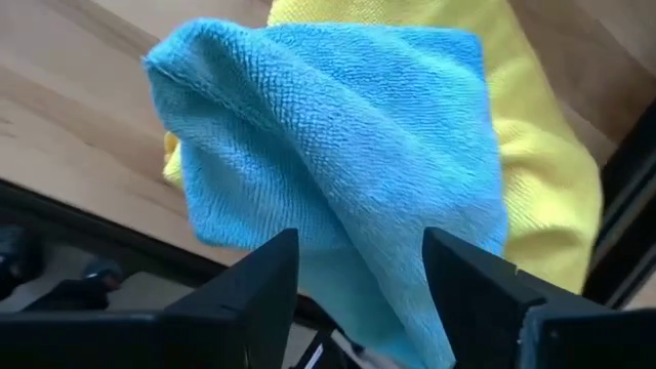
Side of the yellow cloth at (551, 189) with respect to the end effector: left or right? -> right
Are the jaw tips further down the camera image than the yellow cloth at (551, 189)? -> yes
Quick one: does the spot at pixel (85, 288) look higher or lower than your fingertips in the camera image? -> lower
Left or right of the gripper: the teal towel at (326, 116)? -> left
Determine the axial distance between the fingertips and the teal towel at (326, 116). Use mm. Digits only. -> 24
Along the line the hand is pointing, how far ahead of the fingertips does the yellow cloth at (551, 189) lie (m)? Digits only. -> 0.064
